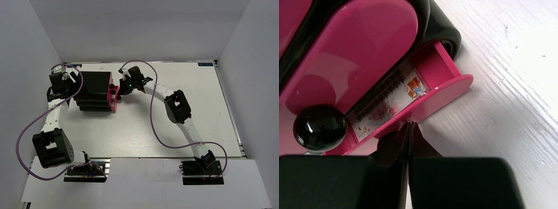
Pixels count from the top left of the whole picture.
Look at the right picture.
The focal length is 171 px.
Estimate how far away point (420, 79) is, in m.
0.155
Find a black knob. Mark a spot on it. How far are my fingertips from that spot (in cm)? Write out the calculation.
Where the fingertips would meet: at (411, 126), depth ≈ 14.9 cm
Black knob: at (320, 127), depth ≈ 10.2 cm
Forward = object depth − fingertip depth = 10.2 − 14.9 = -4.7 cm
Right of the fingertips ≈ -5.3 cm
Down from the fingertips ≈ -0.4 cm
Straight-line distance = √(forward² + right² + down²) = √((-4.7)² + (-5.3)² + (-0.4)²) = 7.1 cm
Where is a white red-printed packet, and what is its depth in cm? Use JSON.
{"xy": [388, 98], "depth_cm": 16.9}
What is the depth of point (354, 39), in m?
0.077
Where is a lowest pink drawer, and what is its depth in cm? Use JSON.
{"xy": [453, 87], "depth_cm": 12.1}
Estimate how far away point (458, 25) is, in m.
0.159
